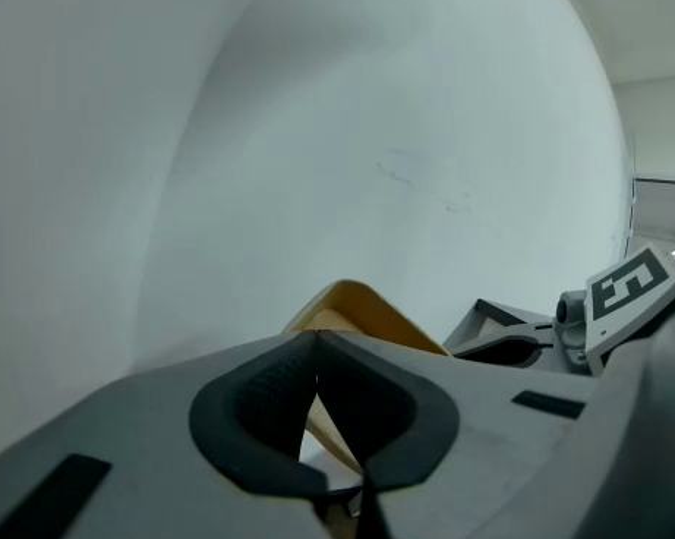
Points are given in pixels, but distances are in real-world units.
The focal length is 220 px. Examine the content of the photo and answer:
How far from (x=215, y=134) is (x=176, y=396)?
0.839 ft

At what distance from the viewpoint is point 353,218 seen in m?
0.28

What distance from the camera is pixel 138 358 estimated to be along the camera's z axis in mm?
249

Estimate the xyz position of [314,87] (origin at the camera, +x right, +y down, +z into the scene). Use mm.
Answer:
(-25, -220, 211)

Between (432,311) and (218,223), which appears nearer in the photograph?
(218,223)

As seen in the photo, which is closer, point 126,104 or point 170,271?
point 126,104

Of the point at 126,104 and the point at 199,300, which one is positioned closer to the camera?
the point at 126,104

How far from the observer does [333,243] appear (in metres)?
0.29

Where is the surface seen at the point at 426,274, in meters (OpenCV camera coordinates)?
(0.147, 0.011, 0.359)

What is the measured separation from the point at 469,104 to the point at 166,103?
0.45 metres

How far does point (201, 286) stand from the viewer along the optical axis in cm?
25.1

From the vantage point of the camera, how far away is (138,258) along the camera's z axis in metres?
0.20

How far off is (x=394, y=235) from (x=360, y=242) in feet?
0.18

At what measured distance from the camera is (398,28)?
0.689 ft

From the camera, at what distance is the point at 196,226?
0.23m

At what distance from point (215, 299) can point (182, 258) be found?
2.65 inches

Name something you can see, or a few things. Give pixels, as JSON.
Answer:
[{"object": "container", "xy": [357, 309]}]

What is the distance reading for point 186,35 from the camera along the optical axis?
4.26 inches
